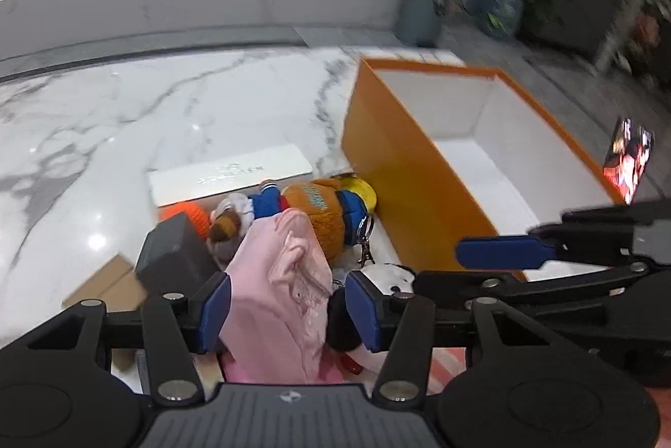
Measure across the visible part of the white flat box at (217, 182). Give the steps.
Actual size ≈ 16.0 cm
Edge pixels: (152, 196), (310, 164)
Apparent size = √((310 − 152)² + (196 − 164)²) = 161 px
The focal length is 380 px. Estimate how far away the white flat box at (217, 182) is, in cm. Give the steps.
Depth = focal length × actual size / apparent size = 380 × 16.0 / 161 = 37.8 cm
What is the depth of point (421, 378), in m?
0.063
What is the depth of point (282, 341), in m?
0.195
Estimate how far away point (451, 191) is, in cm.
26.8
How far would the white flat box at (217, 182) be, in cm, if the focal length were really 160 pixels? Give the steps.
Depth = focal length × actual size / apparent size = 160 × 16.0 / 161 = 15.9 cm
